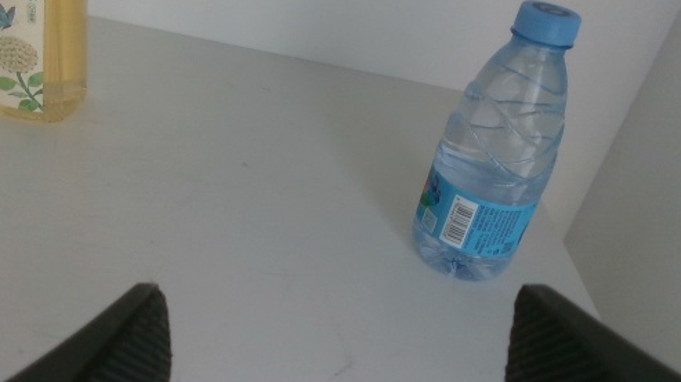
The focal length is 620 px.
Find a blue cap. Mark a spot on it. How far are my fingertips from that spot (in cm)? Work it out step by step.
Where the fingertips would meet: at (345, 323), depth ≈ 11.9 cm
Blue cap: at (549, 22), depth ≈ 31.7 cm
Ahead = object depth − fingertip depth = 31.7 − 11.9 = 19.8 cm
Right of the fingertips ≈ 11.4 cm
Down from the fingertips ≈ -10.0 cm
Straight-line distance = √(ahead² + right² + down²) = √(19.8² + 11.4² + (-10.0)²) = 24.9 cm
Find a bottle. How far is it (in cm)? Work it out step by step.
Pixel: (499, 144)
Edge pixels: (449, 273), (556, 5)
Span in the image = √((556 − 449)² + (273 − 5)²) = 289 px
Actual span ≈ 17.0 cm
Distance = focal length × actual span / span in the image = 620 × 17.0 / 289 = 36.5 cm
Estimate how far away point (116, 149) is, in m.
0.44
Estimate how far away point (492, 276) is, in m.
0.40
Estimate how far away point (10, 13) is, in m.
0.40
